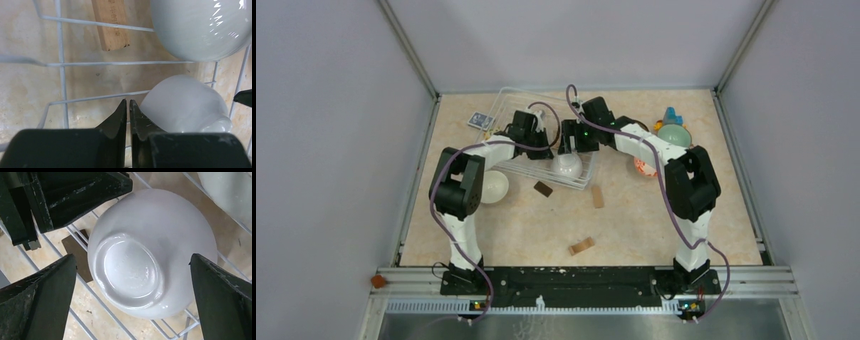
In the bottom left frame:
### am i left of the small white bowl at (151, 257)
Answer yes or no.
yes

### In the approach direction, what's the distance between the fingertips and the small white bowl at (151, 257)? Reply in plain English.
Estimated 0.8cm.

